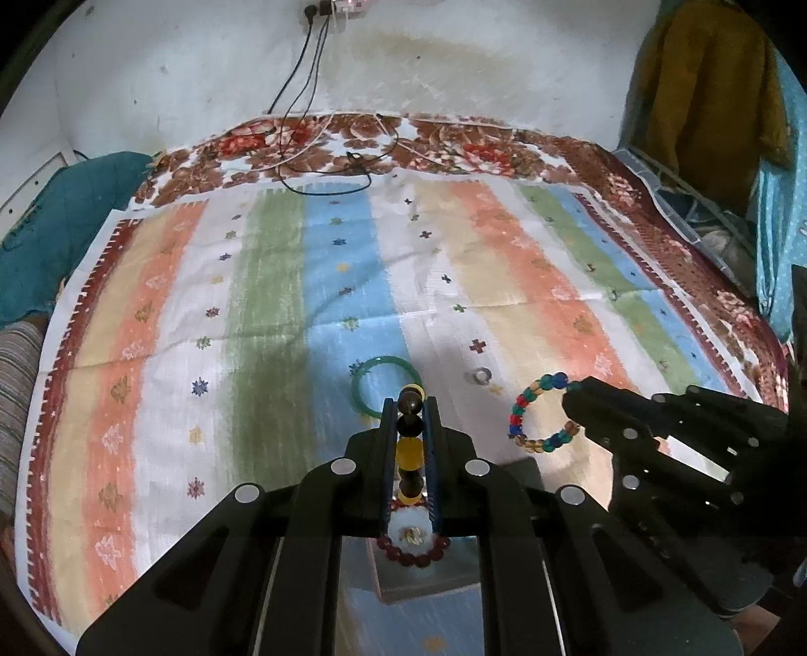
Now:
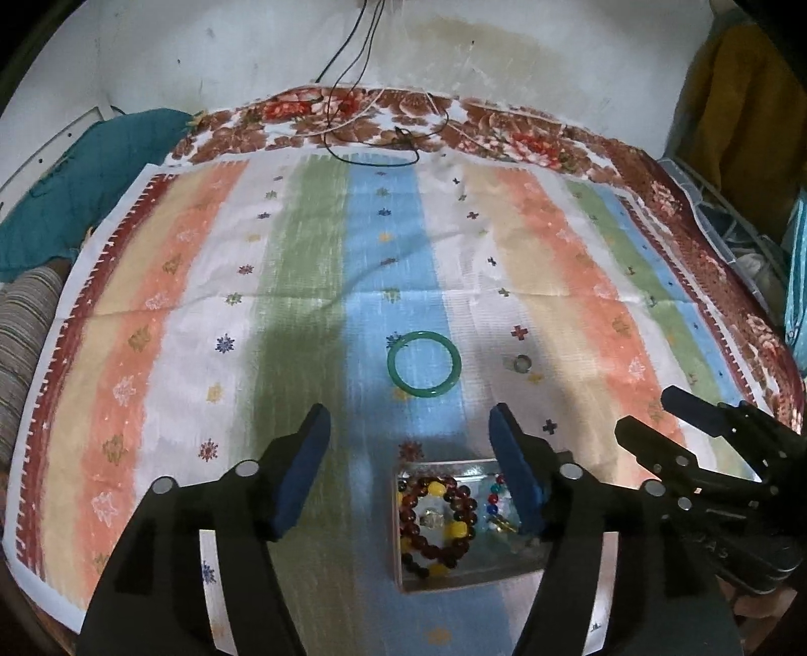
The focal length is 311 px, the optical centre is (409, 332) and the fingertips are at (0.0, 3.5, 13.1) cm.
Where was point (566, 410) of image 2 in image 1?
[530, 416]
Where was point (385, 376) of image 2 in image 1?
[351, 404]
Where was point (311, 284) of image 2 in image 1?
[275, 321]
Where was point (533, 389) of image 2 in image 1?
[495, 400]
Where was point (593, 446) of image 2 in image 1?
[563, 448]
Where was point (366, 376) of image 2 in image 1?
[333, 406]
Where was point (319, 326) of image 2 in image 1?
[285, 362]
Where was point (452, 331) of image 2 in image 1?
[411, 353]
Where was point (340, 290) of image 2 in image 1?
[302, 324]
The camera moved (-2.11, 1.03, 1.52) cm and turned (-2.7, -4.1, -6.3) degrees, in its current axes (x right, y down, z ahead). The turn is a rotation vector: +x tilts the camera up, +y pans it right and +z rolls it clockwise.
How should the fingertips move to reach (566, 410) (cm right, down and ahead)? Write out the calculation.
Match in image 1: (530, 416)
Lens distortion: too large to triangulate
Estimated depth ≈ 29.5 cm
Right of the camera ≈ 16.9 cm
Down from the camera ≈ 8.3 cm
Offset = (right, down, depth) - fingertips = (16.9, 8.3, 29.5) - (0.0, 3.5, 13.1) = (16.9, 4.8, 16.4) cm
Between the fingers? no
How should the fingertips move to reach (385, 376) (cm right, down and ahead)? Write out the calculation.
Match in image 1: (351, 404)
Lens distortion: too large to triangulate
Estimated depth ≈ 30.1 cm
Right of the camera = (x - centre x) * depth / focal length = (385 - 409) * 30.1 / 311 = -2.3 cm
Down from the camera = (y - centre y) * depth / focal length = (376 - 332) * 30.1 / 311 = 4.3 cm
Offset = (right, down, depth) - fingertips = (-2.3, 4.3, 30.1) - (0.0, 3.5, 13.1) = (-2.3, 0.8, 17.0) cm
Between the fingers? no
